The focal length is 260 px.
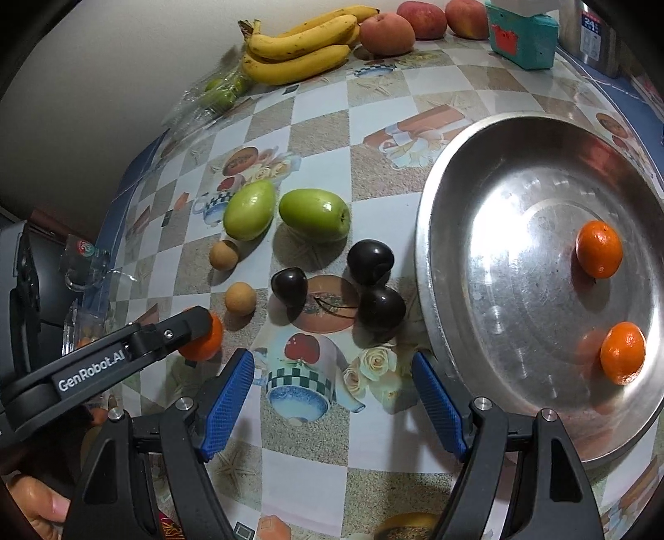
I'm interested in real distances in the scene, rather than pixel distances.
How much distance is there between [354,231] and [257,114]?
0.242m

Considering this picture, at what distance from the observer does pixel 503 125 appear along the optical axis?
0.393ft

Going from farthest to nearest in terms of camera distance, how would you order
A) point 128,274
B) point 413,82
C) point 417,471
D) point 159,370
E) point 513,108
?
1. point 128,274
2. point 159,370
3. point 413,82
4. point 513,108
5. point 417,471

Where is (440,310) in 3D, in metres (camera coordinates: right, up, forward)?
(0.053, -0.012, 0.113)

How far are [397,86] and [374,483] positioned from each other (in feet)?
1.128

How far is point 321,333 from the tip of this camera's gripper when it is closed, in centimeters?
3.7

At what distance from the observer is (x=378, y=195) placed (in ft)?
0.579

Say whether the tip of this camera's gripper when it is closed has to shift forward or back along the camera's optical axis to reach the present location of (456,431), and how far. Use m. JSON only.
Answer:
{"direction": "back", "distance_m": 0.067}

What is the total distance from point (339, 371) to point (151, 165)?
1.853 ft

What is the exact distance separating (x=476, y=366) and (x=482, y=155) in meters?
0.131

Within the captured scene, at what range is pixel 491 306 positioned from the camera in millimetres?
127

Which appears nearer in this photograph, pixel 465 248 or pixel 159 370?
pixel 465 248

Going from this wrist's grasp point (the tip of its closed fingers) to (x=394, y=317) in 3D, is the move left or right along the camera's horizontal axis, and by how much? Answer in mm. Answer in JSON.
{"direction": "right", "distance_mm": 34}

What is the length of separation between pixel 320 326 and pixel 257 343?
5.2 cm

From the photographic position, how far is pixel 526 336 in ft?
0.377

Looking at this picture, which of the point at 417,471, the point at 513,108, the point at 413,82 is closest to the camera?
the point at 417,471

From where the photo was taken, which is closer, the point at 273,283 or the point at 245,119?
the point at 273,283

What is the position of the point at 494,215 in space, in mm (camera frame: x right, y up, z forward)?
(108, 46, 138)

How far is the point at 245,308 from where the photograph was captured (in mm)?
178

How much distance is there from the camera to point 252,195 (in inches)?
7.20

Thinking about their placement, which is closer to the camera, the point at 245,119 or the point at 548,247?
the point at 548,247

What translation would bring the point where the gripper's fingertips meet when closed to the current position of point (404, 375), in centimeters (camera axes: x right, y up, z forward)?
(4.2, -1.6, 0.9)

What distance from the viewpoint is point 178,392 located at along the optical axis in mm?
203

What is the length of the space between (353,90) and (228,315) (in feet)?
0.872

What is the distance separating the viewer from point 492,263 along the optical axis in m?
0.133

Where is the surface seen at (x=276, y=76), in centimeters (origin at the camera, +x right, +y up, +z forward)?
(-7.6, 29.4, 26.2)

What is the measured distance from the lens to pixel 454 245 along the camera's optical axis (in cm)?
13.4
